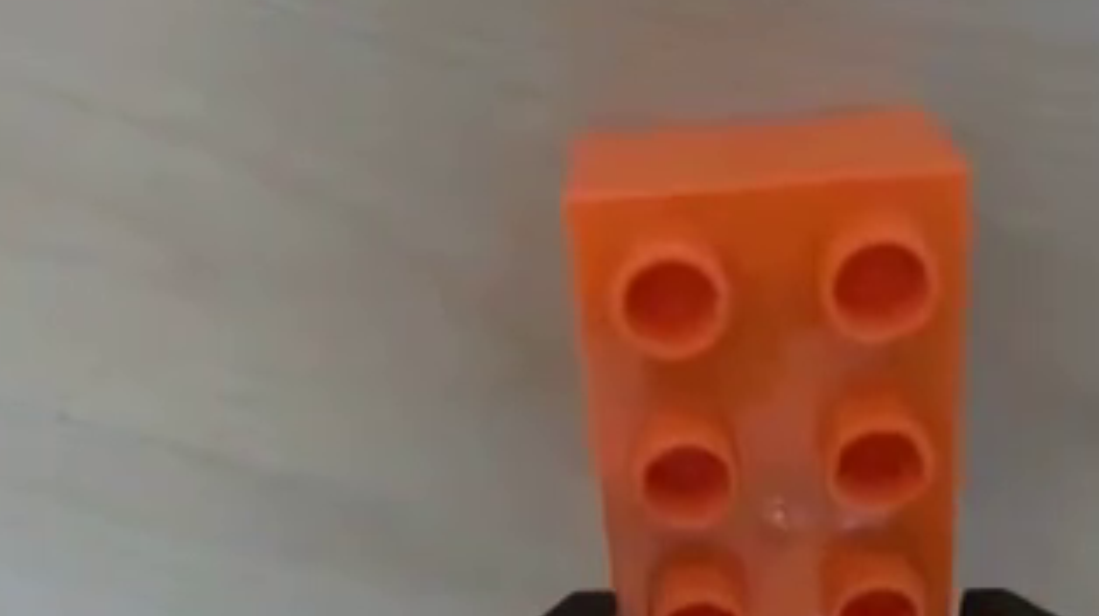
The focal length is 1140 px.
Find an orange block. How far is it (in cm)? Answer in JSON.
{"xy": [768, 236], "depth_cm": 8.6}
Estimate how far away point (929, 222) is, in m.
0.086
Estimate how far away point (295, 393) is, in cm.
11.4
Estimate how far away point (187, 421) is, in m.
0.116
